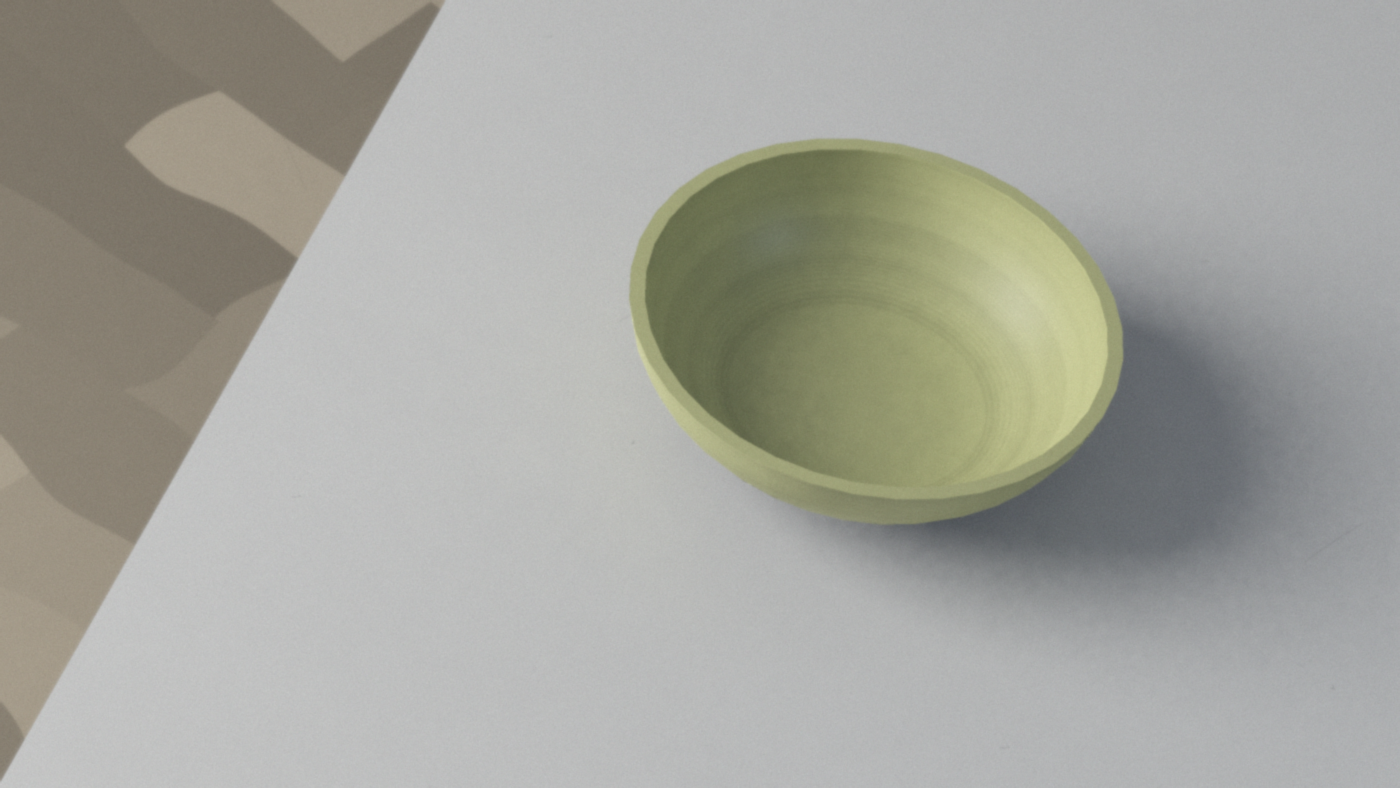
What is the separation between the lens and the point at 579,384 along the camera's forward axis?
118.5 centimetres

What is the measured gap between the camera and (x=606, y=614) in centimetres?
114.5

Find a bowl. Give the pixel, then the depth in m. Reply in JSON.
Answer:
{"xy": [873, 329], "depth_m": 1.201}

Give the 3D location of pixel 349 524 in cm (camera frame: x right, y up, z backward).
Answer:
(-6.5, -2.4, -115.1)

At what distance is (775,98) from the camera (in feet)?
4.093

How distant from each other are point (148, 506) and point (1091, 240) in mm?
650

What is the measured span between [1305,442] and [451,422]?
0.168 m

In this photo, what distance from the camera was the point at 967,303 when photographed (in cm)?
120.3

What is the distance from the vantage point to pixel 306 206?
1.928 meters

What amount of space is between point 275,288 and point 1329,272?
713mm

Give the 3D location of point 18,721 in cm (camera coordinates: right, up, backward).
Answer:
(-19.5, -9.4, -176.8)

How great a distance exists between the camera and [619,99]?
1241 millimetres

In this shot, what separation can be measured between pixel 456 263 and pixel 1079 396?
12.5cm

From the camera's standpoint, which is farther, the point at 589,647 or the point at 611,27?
the point at 611,27

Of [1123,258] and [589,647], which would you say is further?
[1123,258]

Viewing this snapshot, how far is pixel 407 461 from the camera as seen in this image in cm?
116.4

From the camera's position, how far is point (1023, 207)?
1197 mm
